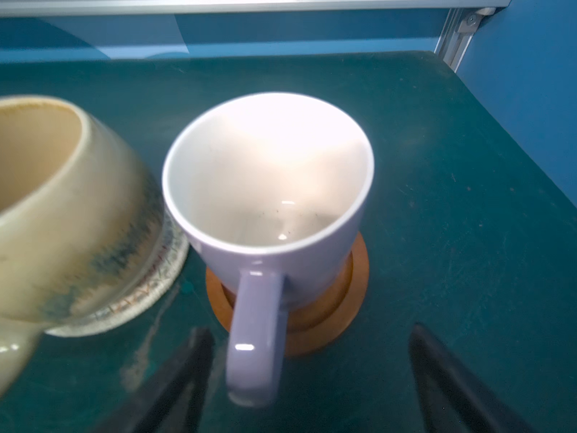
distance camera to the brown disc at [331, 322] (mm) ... 149
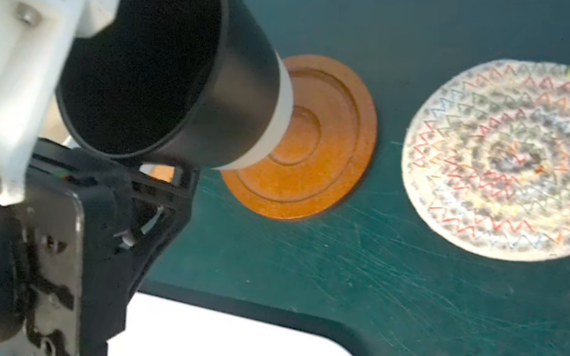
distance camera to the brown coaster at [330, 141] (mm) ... 328
